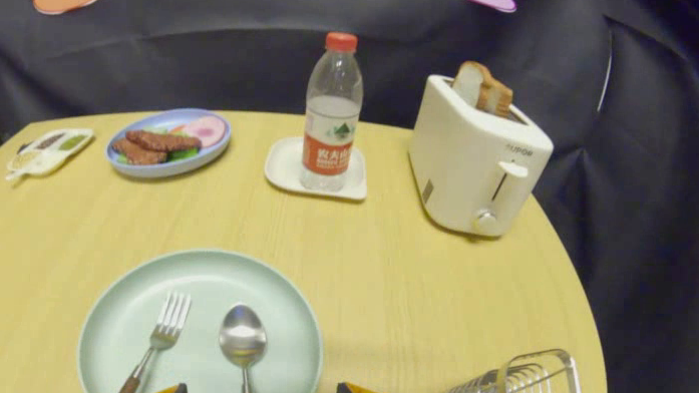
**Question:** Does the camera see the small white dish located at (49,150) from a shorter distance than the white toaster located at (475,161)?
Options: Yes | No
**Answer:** No

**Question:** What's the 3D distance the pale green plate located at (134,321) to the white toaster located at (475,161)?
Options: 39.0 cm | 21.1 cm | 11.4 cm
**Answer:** 39.0 cm

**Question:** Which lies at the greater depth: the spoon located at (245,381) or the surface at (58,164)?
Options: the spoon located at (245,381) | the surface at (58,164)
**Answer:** the surface at (58,164)

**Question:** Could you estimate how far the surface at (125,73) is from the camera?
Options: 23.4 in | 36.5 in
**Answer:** 23.4 in

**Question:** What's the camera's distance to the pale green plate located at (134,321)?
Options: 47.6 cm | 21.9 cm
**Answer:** 21.9 cm

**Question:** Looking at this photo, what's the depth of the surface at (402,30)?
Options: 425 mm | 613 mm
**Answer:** 613 mm

